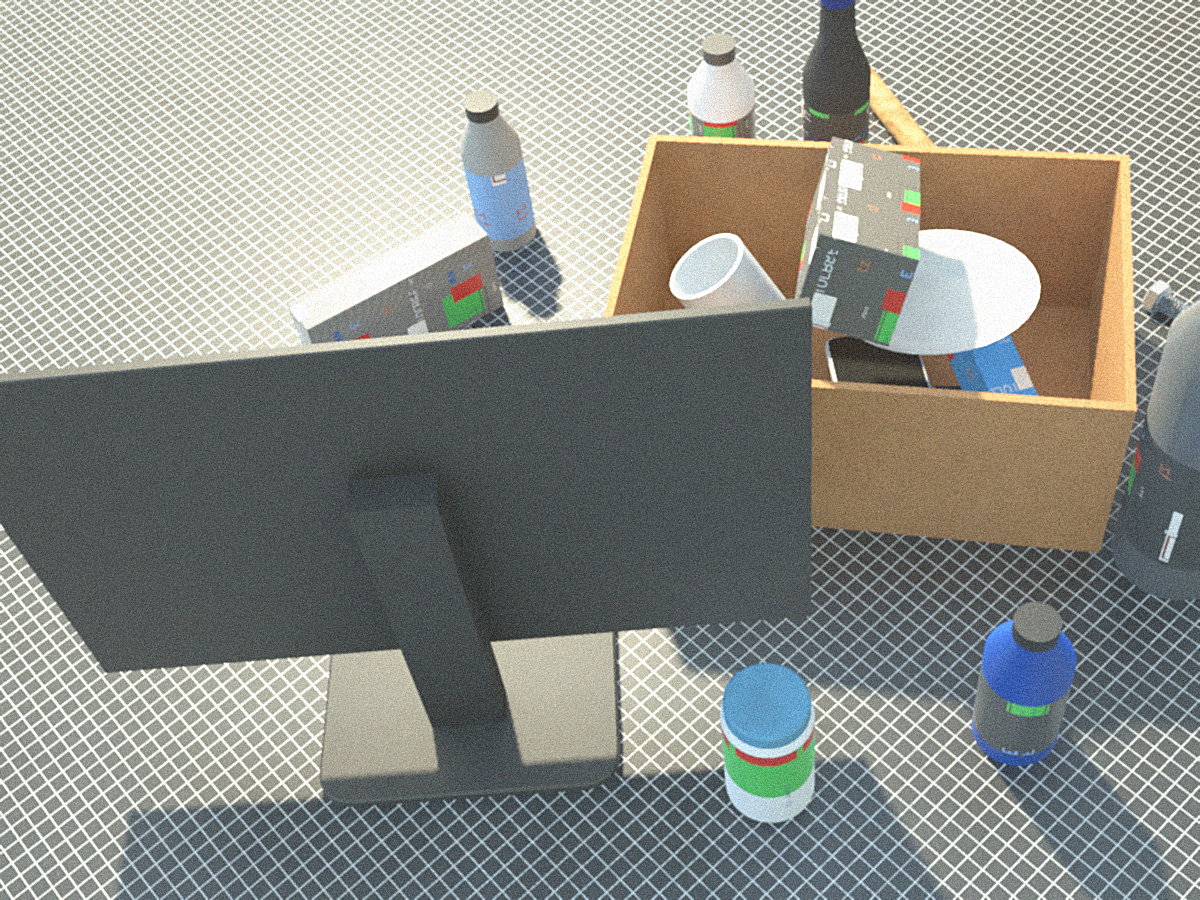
Prompt: Checking: how far is the jar at (x=768, y=742) from my camera right now?
(A) 0.965m
(B) 2.103m
Response: A

Prompt: Report the point-to-point distance between the bottle at (x=496, y=174) and the jar at (x=768, y=742).
(A) 0.140m
(B) 0.623m
(C) 0.295m
Response: B

Prompt: Tell me whether the surface at (x=371, y=634) is closer to the camera than the bottle at (x=496, y=174).
(A) Yes
(B) No
Response: A

Prompt: Give the depth of the plate at (x=963, y=294) relative to the camera.
(A) 1.187m
(B) 1.830m
Response: A

Prompt: closest to cam between the surface at (x=911, y=373) and the surface at (x=560, y=515)?
(A) the surface at (x=560, y=515)
(B) the surface at (x=911, y=373)
Response: A

Prompt: Which has the larger distance to the camera, the surface at (x=425, y=730) or the surface at (x=734, y=217)?
(A) the surface at (x=734, y=217)
(B) the surface at (x=425, y=730)
Response: A

Prompt: Give me the range from the camera to the surface at (x=130, y=789).
(A) 2.116m
(B) 1.127m
Response: B

